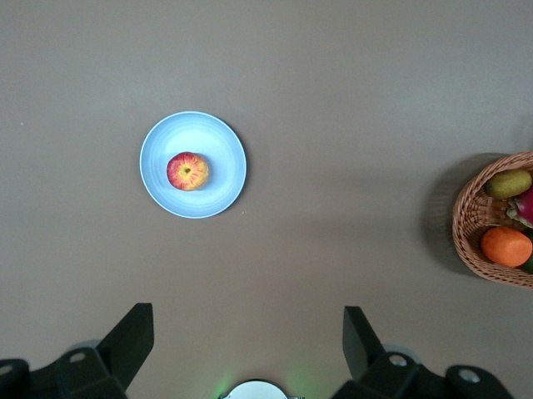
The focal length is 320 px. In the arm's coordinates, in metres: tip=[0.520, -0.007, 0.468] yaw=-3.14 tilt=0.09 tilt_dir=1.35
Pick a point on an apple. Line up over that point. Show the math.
Apple: at (188, 170)
Going straight down, the gripper lands at: (268, 192)
Offset right in the image ≈ -0.137 m
Offset up in the image ≈ 0.050 m
Image right, in the arm's axes = (cos(yaw), sin(yaw)) = (cos(-3.14), sin(-3.14)) = (-1.000, -0.002)
Image up, in the arm's axes = (-sin(yaw), cos(yaw)) = (0.002, -1.000)
Move = offset right × image right + offset up × image up = -0.137 × (-1.000, -0.002) + 0.050 × (0.002, -1.000) = (0.137, -0.050) m
New position = tip + move = (0.520, -0.007) + (0.137, -0.050) = (0.657, -0.057) m
Length of the move = √(0.137² + (-0.050)²) = 0.146 m
Lined up before the move (within 0.02 m)? 0.146 ≥ 0.02, so no
